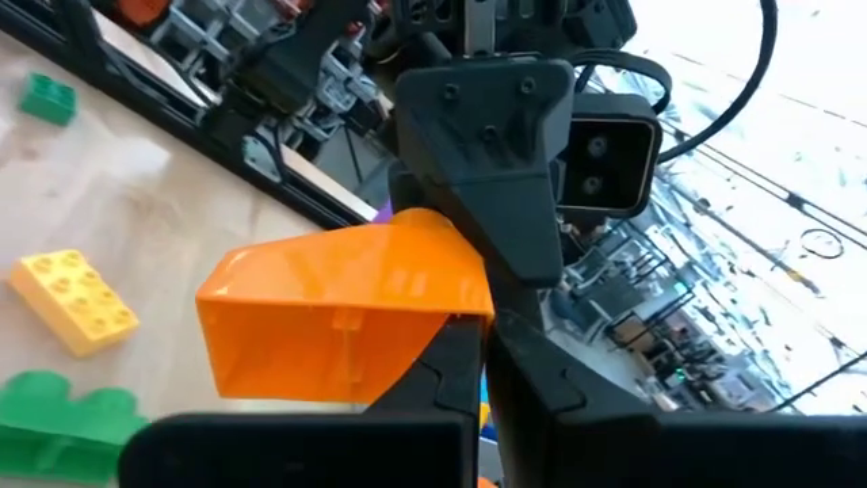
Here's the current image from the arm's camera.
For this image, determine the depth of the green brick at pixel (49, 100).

356 mm.

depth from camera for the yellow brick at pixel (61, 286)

253 mm.

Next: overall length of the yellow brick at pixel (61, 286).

66 mm.

